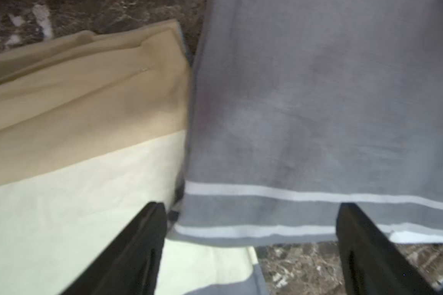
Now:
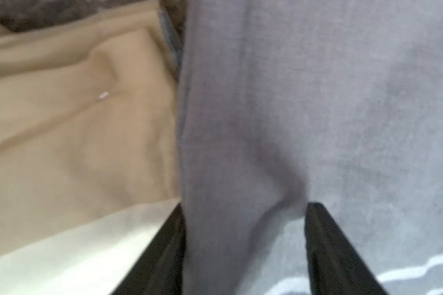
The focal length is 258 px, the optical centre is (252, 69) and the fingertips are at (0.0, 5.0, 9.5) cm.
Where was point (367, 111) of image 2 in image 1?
[302, 81]
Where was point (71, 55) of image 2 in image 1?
[130, 45]
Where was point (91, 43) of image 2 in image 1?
[142, 39]
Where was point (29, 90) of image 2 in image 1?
[108, 61]
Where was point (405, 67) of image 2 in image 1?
[323, 57]
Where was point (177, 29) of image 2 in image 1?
[185, 35]
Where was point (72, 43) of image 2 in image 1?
[131, 39]
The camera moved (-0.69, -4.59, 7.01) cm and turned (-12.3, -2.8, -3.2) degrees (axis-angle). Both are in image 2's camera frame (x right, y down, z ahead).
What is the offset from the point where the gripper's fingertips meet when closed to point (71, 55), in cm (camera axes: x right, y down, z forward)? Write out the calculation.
Match in image 1: (130, 45)
Lens distortion: small
With the camera's turn undone = (130, 45) rotated by (12.3, 2.8, 3.2) degrees = (143, -18)
Disparity in y = -18 - 55 = -73 px
Pixels from centre = -18 - 69 = -87 px
Depth = (focal length * move down - pixels from centre * move ahead) / disparity = (258 * (-4.59) - (-87) * 7.01) / (-73) = (-1184.22 - (-609.87)) / (-73) = -574.35 / (-73) = 7.9 cm
Right of the camera = (x - centre x) * depth / focal length = (71 - 252) * 7.9 / 258 = -5.5 cm
Down from the camera = (y - centre y) * depth / focal length = (55 - 69) * 7.9 / 258 = -0.4 cm
From the fingertips = (right, down, depth) - fingertips = (-5.5, -0.4, 7.9) - (0.0, 5.0, 9.5) = (-5.5, -5.4, -1.6) cm
Between the fingers? no
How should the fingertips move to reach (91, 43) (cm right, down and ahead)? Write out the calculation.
Match in image 1: (142, 39)
Lens distortion: small
With the camera's turn undone = (142, 39) rotated by (12.3, 2.8, 3.2) degrees = (155, -24)
Disparity in y = -24 - 43 = -67 px
Pixels from centre = -24 - 69 = -93 px
Depth = (focal length * move down - pixels from centre * move ahead) / disparity = (258 * (-4.59) - (-93) * 7.01) / (-67) = (-1184.22 - (-651.93)) / (-67) = -532.29 / (-67) = 7.9 cm
Right of the camera = (x - centre x) * depth / focal length = (91 - 252) * 7.9 / 258 = -4.9 cm
Down from the camera = (y - centre y) * depth / focal length = (43 - 69) * 7.9 / 258 = -0.8 cm
From the fingertips = (right, down, depth) - fingertips = (-4.9, -0.8, 7.9) - (0.0, 5.0, 9.5) = (-4.9, -5.8, -1.6) cm
Between the fingers? no
